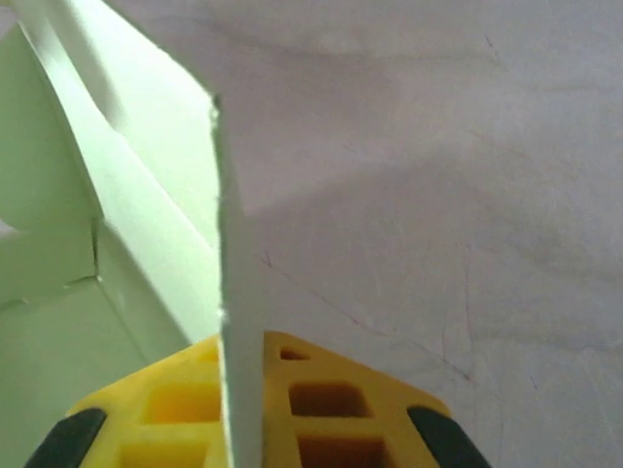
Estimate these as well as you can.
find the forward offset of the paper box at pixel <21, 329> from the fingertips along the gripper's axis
10.3 cm.
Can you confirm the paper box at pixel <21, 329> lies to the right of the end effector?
no
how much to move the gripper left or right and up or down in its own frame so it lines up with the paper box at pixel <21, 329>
Left 11.1 cm / down 9.2 cm.
